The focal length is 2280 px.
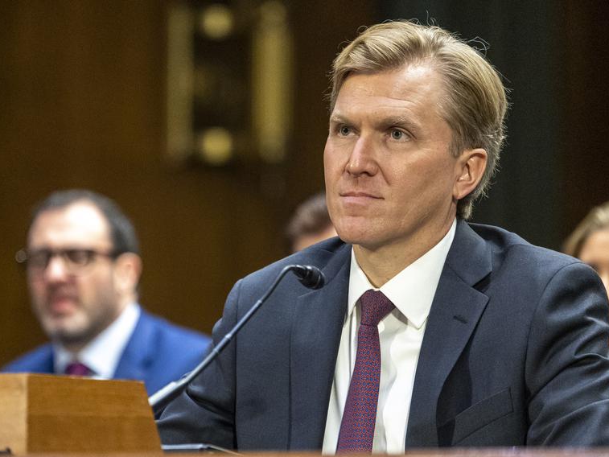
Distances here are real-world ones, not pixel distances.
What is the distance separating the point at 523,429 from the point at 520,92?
18.8ft

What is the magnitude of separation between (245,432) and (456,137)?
76 cm

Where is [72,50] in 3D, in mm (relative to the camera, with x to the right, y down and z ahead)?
(-1284, -984, 12579)

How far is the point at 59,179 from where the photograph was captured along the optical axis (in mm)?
12494

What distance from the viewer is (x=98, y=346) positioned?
964 centimetres

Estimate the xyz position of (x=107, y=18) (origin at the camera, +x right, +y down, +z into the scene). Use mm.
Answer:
(-1097, -1171, 12672)

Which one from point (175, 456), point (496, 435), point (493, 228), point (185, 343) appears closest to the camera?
point (175, 456)

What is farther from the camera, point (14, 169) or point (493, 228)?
point (14, 169)

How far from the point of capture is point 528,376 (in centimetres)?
430

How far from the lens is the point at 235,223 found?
514 inches

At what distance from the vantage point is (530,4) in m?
10.1

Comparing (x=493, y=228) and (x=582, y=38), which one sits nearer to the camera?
(x=493, y=228)

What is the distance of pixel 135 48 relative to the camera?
1270 centimetres

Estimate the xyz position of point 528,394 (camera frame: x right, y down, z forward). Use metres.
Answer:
(0.43, 0.32, 4.34)

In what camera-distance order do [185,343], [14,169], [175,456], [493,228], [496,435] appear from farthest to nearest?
[14,169] > [185,343] > [493,228] > [496,435] > [175,456]

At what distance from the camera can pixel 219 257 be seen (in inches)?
512

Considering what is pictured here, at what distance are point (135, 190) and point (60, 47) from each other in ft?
2.98

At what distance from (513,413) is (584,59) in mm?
6542

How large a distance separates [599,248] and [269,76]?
15.9 feet

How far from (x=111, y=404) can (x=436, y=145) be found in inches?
52.6

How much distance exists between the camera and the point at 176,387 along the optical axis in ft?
14.3

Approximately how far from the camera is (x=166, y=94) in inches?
500

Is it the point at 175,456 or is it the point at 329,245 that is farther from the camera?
the point at 329,245
